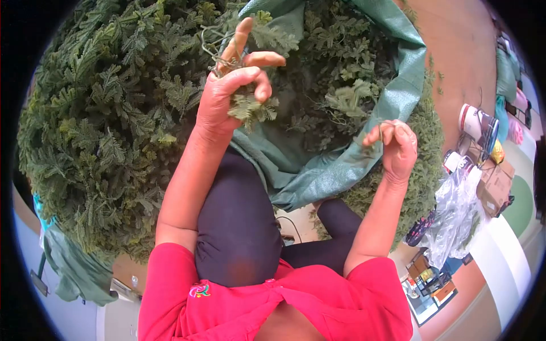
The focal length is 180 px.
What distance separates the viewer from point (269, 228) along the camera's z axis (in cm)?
23.2

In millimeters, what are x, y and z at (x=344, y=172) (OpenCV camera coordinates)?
(187, -21, 482)

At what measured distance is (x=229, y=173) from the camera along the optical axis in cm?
30.6

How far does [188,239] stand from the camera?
242 millimetres

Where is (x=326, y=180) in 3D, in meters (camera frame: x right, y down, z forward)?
(0.139, 0.002, 0.510)

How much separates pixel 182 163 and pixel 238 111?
0.410ft

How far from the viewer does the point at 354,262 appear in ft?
1.06

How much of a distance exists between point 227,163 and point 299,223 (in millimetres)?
662

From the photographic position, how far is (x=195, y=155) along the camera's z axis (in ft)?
0.74

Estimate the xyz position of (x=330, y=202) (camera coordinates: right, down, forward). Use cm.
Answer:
(16.1, 7.1, 54.8)

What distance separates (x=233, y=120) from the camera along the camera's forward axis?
223 millimetres

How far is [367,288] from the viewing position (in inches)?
8.31

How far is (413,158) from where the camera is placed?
0.22 m

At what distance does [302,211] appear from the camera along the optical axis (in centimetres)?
86.4
